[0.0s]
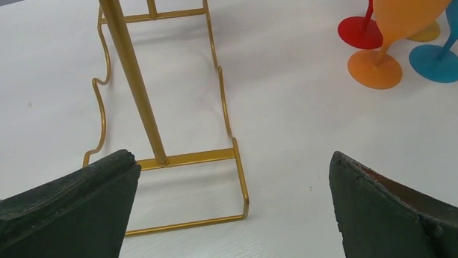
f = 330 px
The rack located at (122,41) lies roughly 3.9 in from the fingertips.
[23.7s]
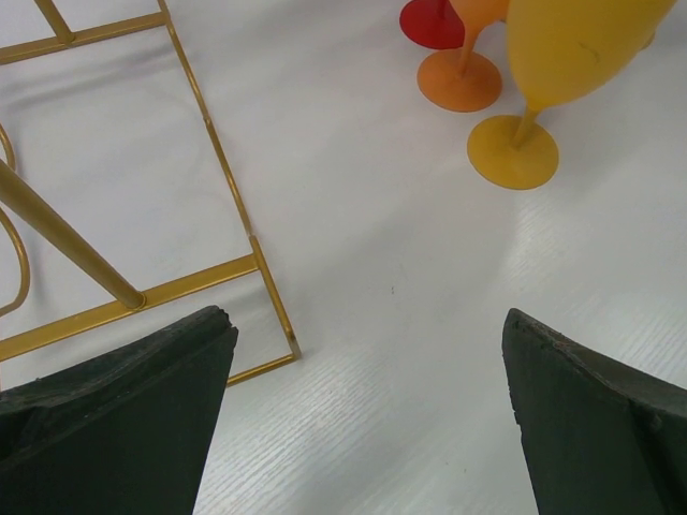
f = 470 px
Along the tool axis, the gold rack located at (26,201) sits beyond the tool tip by 1.5 in.
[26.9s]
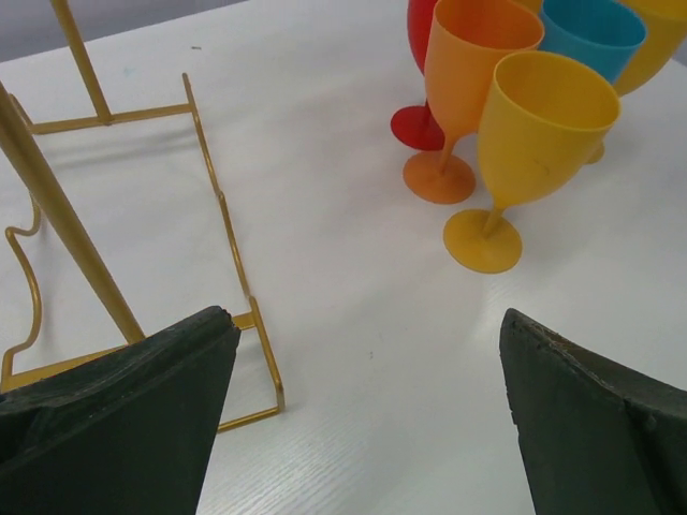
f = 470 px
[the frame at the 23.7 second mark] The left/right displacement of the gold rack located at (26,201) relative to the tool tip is 4.8 in left.
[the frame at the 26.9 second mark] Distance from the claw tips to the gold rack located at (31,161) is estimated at 5.0 in.
